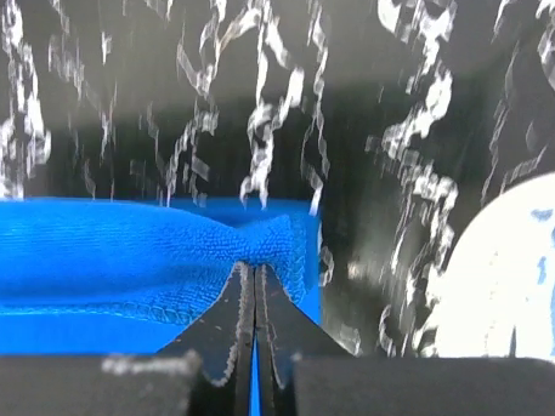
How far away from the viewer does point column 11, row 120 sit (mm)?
394 millimeters
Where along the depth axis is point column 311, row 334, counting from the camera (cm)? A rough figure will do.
9 centimeters
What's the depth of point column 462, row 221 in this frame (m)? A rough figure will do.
0.36 meters
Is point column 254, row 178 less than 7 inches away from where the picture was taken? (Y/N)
N
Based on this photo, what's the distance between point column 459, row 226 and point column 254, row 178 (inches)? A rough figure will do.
6 inches
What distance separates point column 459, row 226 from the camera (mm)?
357 millimeters
